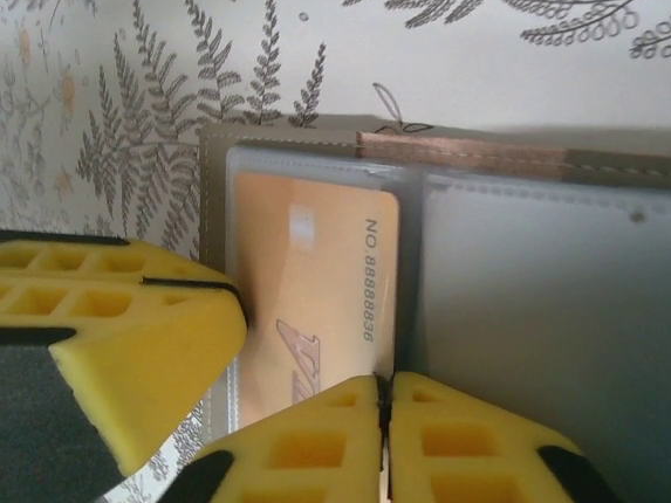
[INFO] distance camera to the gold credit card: 10 cm
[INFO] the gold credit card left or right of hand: left
